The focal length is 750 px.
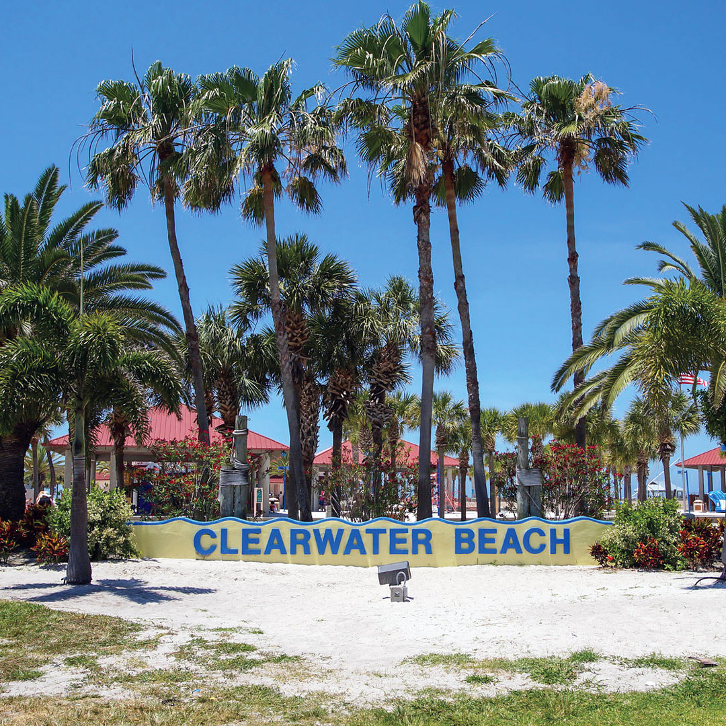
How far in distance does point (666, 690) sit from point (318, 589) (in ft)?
25.1

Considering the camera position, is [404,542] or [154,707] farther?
[404,542]

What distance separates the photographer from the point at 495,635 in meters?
8.98

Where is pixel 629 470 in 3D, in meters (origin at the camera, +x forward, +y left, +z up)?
(51.03, -18.24, -7.38)

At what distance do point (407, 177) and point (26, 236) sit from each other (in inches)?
360

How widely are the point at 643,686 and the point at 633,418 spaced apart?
1275 inches

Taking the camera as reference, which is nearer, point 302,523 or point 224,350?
point 302,523

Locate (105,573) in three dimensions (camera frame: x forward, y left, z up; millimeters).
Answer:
(13344, 4613, -3759)

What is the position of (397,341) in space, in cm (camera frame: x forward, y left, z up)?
(2333, -108, 66)

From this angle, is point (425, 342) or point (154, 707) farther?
point (425, 342)

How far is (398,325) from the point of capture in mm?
23078

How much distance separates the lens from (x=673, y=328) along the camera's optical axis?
455 inches

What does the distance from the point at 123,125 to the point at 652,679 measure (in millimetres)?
18791

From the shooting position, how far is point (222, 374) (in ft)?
85.4

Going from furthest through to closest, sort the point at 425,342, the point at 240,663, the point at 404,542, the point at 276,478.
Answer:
the point at 276,478
the point at 425,342
the point at 404,542
the point at 240,663

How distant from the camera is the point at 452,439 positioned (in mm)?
40062

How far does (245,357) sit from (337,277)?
15.3ft

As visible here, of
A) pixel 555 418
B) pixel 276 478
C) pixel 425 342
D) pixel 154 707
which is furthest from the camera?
pixel 276 478

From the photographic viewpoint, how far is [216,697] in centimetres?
623

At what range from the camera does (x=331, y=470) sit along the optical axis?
2122 centimetres

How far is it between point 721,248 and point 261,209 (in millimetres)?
12541

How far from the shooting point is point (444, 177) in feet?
69.9

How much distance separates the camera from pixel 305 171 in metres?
20.9
